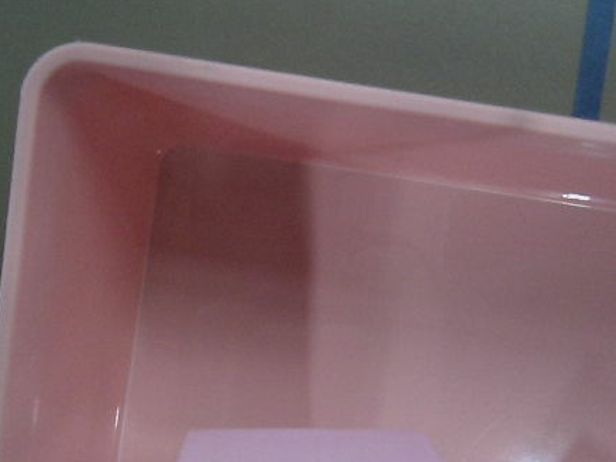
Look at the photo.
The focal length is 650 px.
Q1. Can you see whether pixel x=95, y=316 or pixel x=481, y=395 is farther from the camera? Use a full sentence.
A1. Between pixel x=481, y=395 and pixel x=95, y=316, the one that lies farther from the camera is pixel x=481, y=395.

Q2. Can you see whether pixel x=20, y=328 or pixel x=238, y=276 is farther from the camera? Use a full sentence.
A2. Between pixel x=238, y=276 and pixel x=20, y=328, the one that lies farther from the camera is pixel x=238, y=276.

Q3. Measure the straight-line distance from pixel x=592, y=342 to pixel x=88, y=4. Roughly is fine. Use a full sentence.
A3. Measured point to point, pixel x=592, y=342 and pixel x=88, y=4 are 0.23 metres apart.

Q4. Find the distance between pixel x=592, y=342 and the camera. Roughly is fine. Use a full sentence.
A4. Judging by eye, pixel x=592, y=342 is 0.25 metres from the camera.

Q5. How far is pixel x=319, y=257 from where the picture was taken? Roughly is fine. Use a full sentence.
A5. The depth of pixel x=319, y=257 is 0.25 metres.

